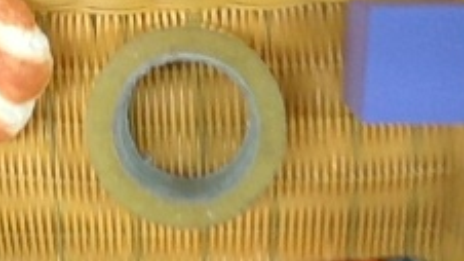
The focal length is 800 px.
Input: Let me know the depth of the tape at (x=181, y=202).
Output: Depth: 44.8cm.
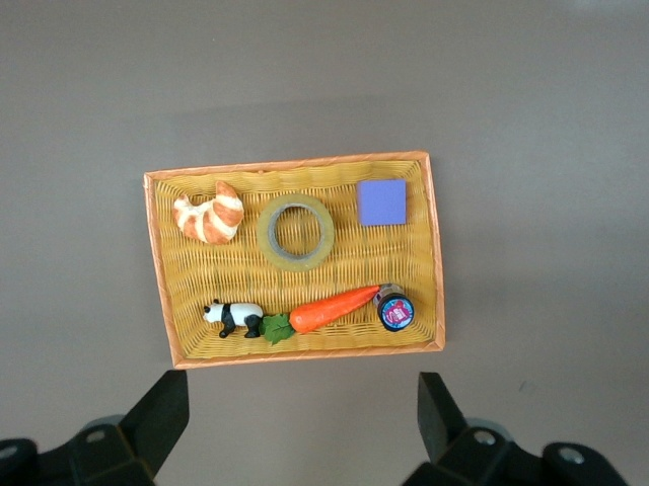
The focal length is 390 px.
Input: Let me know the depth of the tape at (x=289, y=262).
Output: Depth: 56.4cm.
